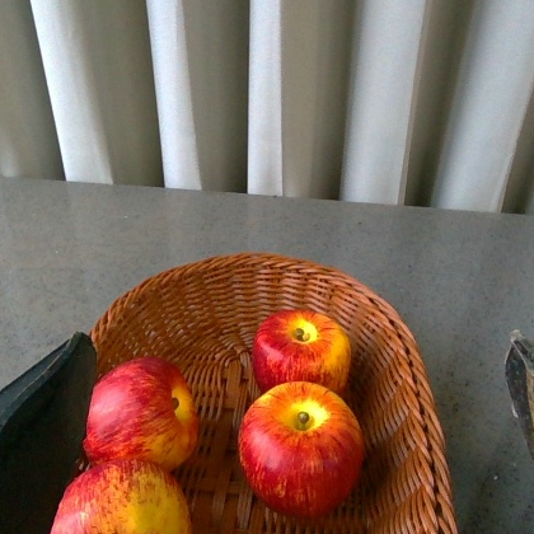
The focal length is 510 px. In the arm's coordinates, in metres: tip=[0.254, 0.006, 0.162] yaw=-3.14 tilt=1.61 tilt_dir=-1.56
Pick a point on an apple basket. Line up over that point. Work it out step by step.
Apple basket: pixel (402, 365)
Spot straight below the gripper: below the image
Error right in the image ≈ 0.097 m
Error up in the image ≈ 0.180 m
Image right, in the arm's axes = (cos(yaw), sin(yaw)) = (cos(-3.14), sin(-3.14)) = (-1.000, -0.002)
Image up, in the arm's axes = (-sin(yaw), cos(yaw)) = (0.002, -1.000)
Move = error right × image right + error up × image up = 0.097 × (-1.000, -0.002) + 0.180 × (0.002, -1.000) = (-0.097, -0.180) m
New position = tip + move = (0.254, 0.006) + (-0.097, -0.180) = (0.157, -0.174) m
Length of the move = √((-0.097)² + (-0.180)²) = 0.204 m
Lined up before moving (within 0.02 m)? 0.204 ≥ 0.02, so no
